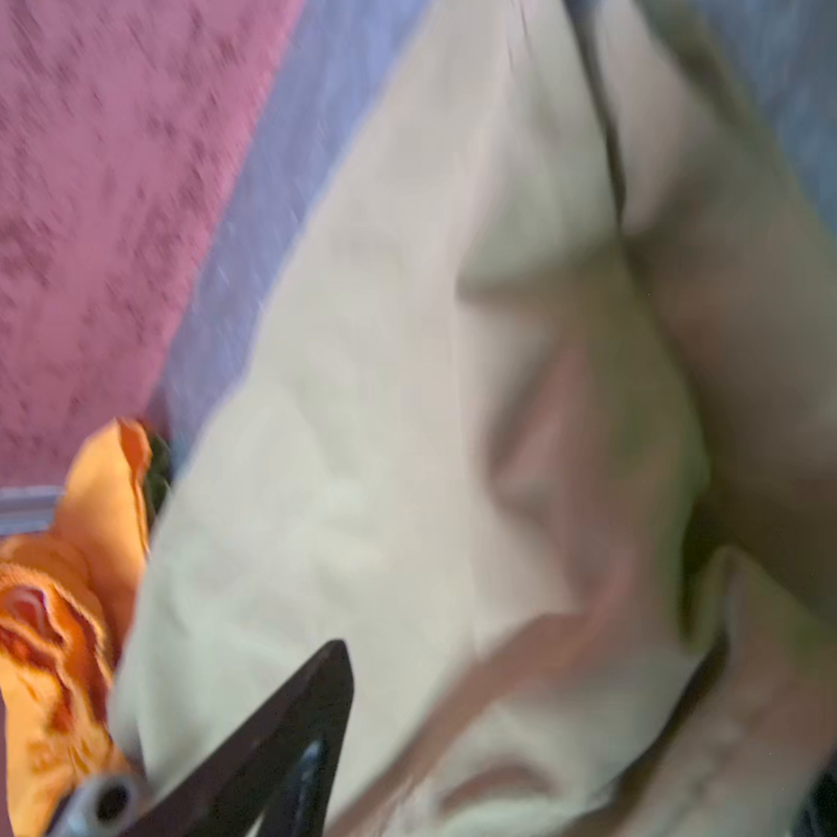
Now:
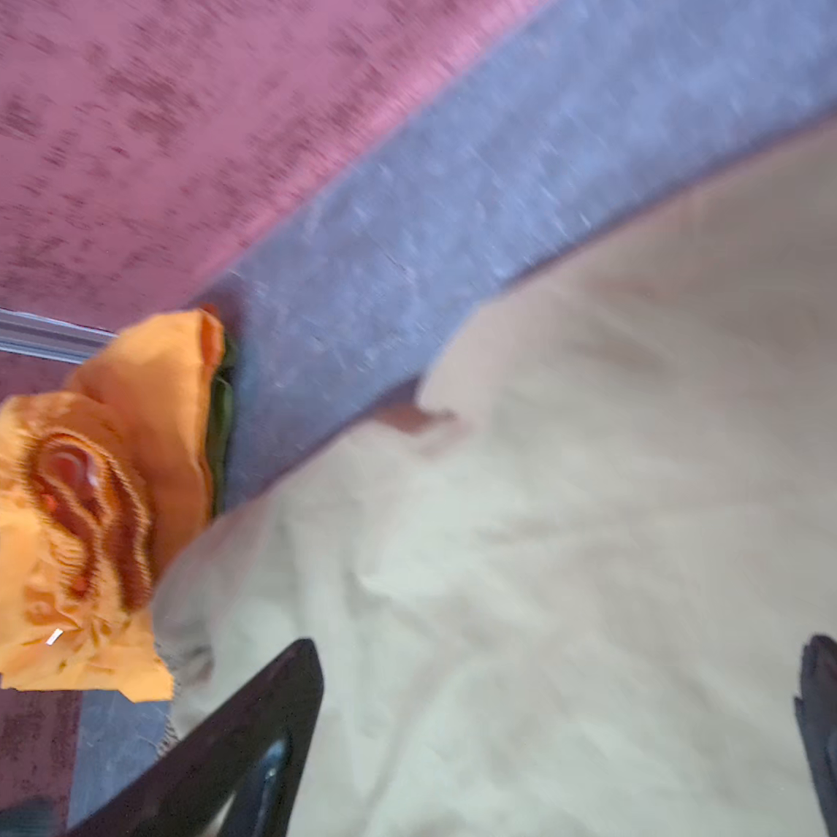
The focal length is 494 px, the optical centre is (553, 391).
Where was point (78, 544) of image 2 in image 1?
[49, 680]
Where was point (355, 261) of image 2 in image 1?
[226, 318]
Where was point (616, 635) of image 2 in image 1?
[448, 553]
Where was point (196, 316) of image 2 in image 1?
[116, 426]
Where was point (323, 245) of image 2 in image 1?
[205, 318]
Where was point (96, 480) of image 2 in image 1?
[50, 610]
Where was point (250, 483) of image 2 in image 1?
hidden
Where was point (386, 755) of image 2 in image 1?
hidden
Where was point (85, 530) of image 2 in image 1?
[51, 663]
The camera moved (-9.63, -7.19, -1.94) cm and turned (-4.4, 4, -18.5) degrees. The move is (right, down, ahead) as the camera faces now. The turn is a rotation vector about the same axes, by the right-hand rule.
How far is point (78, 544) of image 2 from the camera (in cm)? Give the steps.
Same point in image 1: (49, 680)
Lens distortion: small, but non-square pixels can throw off triangulation
Depth ≈ 39.3 cm
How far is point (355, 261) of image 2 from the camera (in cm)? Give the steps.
Same point in image 1: (226, 318)
Lens distortion: small
Without the rotation = (226, 318) rotated by (4.4, -4, 18.5) degrees = (216, 161)
Shift in x = 216 - 355 = -139 px
Pixels from centre = 216 - 553 = -337 px
Depth = (focal length * move right - pixels from centre * move ahead) / shift = (494 * (-9.63) - (-337) * (-1.94)) / (-139) = (-4757.22 - 653.78) / (-139) = -5411 / (-139) = 38.9 cm
